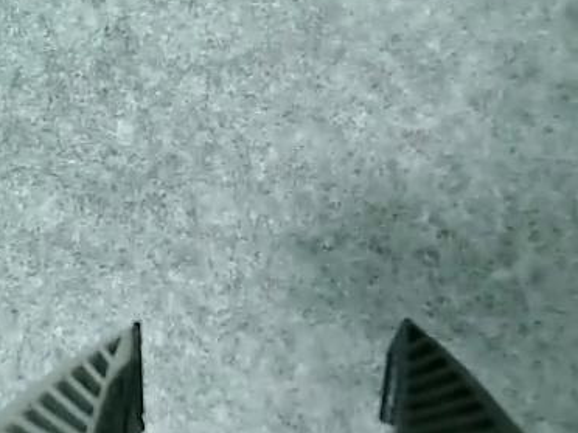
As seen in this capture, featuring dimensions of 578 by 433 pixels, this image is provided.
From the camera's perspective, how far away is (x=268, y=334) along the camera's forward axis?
17.1 centimetres

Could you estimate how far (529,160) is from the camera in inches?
6.66

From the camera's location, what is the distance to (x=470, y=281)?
171 mm

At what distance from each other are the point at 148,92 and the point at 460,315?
9.1cm

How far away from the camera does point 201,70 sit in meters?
0.170

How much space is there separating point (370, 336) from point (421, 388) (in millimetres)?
64

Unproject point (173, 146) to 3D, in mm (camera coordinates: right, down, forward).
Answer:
(-28, -17, 171)

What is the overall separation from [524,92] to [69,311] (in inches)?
4.72

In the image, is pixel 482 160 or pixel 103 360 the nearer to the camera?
pixel 103 360

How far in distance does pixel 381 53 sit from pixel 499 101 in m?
0.029

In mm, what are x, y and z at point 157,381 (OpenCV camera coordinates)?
(-32, 41, 172)

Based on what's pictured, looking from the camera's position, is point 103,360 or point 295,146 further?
point 295,146

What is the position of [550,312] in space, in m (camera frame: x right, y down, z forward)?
(0.060, 0.022, 0.172)

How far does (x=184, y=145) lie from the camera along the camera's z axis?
0.171 m

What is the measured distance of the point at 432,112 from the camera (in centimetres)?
16.9

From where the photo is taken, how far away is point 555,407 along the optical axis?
17.4cm

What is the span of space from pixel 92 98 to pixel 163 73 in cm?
1.9

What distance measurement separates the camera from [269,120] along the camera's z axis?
0.170 m

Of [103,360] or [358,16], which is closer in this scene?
[103,360]

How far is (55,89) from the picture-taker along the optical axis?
171mm
